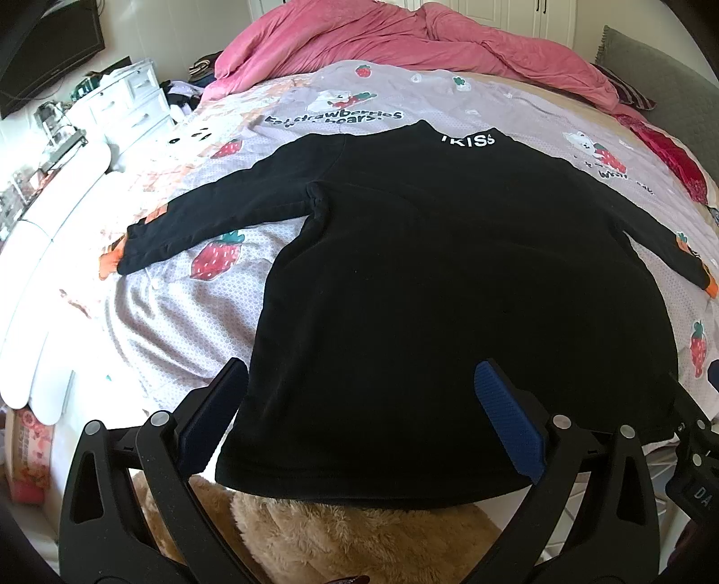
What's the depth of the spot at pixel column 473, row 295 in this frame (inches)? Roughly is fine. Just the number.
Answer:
8
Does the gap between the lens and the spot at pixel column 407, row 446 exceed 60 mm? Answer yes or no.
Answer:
yes
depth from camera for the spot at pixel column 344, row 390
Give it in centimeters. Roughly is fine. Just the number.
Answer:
17
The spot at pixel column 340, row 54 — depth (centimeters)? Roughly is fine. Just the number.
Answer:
75
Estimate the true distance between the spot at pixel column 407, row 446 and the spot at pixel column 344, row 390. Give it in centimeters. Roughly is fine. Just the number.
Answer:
5
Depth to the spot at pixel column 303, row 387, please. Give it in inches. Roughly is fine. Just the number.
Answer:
7
